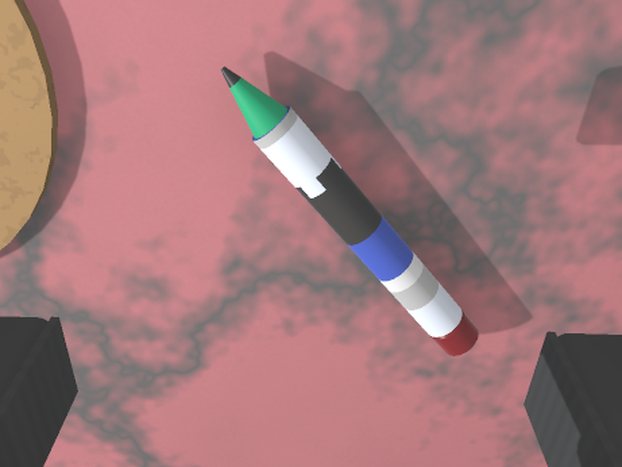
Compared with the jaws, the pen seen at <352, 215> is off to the right.
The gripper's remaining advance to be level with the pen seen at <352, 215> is 5.1 cm.
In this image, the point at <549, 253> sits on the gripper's right.
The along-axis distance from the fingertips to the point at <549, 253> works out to 6.3 cm.
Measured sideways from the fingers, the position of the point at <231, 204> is 1.8 cm to the left.
